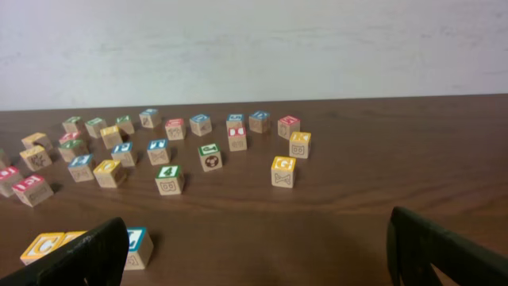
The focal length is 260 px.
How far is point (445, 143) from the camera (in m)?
0.42
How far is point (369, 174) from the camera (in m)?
0.36
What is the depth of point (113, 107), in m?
0.66
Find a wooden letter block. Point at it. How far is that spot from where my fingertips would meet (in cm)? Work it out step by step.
Where the fingertips would meet: at (250, 236), depth ~ 9.5 cm
Wooden letter block: at (284, 163), depth ~ 35.1 cm
Forward = object depth - fingertip depth = 35.1 - 9.5 = 25.6 cm
Right of the fingertips ~ 4.5 cm
Down from the fingertips ~ -0.6 cm
Straight-line distance = sqrt(forward**2 + right**2 + down**2) = sqrt(25.6**2 + 4.5**2 + (-0.6)**2) = 26.0 cm
